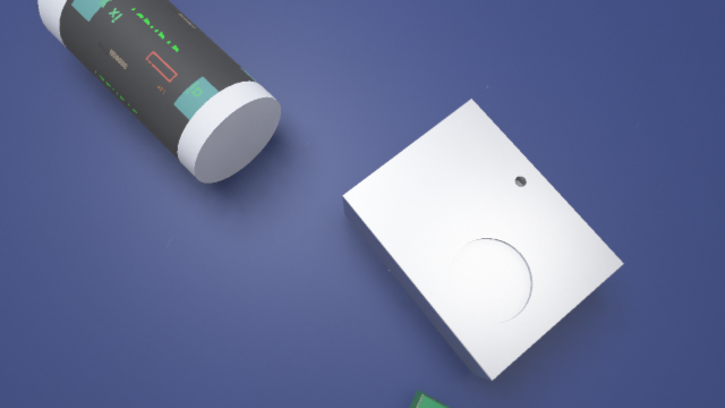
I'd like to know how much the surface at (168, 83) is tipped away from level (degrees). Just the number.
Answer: 13
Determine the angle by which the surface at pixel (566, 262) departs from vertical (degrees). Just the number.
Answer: 90
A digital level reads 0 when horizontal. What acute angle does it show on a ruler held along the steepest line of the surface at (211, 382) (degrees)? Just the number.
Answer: 0
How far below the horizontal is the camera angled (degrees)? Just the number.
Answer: 75
